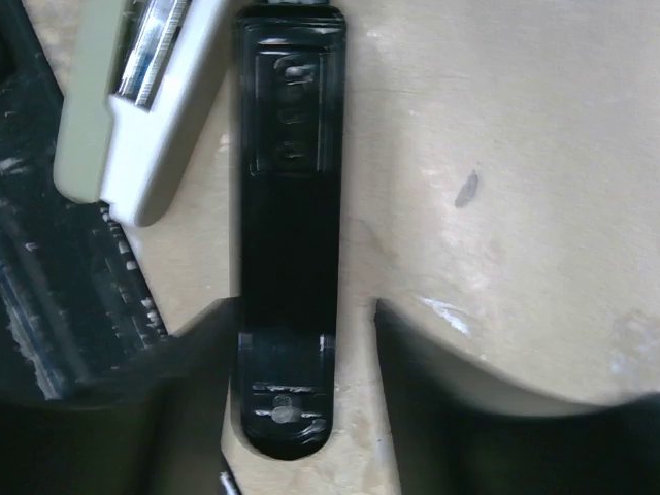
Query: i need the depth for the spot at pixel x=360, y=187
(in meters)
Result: I'd say 0.178 m.
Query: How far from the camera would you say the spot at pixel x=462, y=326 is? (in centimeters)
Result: It's about 18.5 cm away.
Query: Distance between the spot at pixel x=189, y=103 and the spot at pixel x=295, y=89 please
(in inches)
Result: Looks like 1.8 in.
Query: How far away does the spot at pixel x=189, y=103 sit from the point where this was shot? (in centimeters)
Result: Around 15.8 cm.
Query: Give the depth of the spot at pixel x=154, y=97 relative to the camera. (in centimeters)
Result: Around 15.1 cm.
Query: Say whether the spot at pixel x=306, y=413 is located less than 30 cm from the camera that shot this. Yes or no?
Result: Yes
